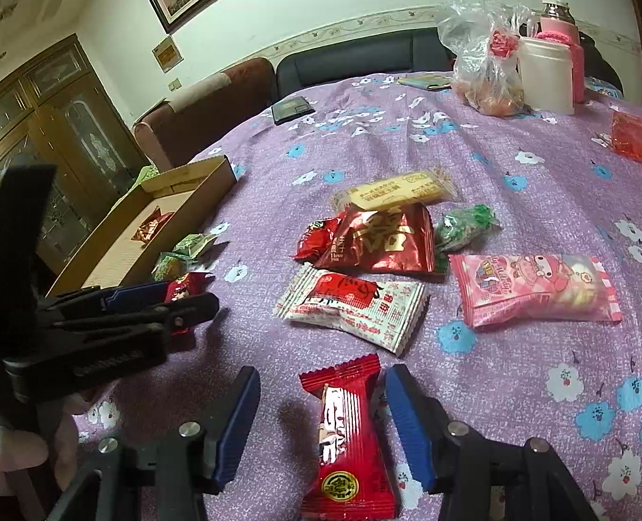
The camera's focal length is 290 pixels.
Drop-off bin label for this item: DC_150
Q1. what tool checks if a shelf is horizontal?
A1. A spirit level

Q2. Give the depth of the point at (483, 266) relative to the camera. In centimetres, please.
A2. 13.0 cm.

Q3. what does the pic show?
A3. Black gripper jaws are reaching over a cloth-covered table with assorted wrapped snacks and an open box.

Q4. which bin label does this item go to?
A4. DC_150

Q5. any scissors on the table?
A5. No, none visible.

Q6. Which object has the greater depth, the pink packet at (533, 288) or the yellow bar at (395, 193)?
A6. The yellow bar.

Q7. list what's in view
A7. Wrapped snacks, an open cardboard box, a clear plastic bag, a white container, a floral tablecloth, a sofa and black gripper jaws.

